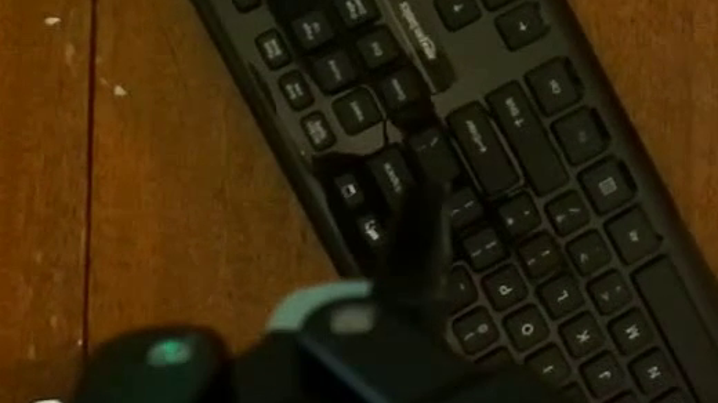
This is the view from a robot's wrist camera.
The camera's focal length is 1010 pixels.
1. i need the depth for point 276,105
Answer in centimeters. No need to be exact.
around 42 cm
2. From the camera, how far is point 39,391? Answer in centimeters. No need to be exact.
around 45 cm
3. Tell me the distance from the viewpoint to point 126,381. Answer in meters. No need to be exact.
around 0.11 m
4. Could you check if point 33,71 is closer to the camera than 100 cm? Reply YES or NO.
YES
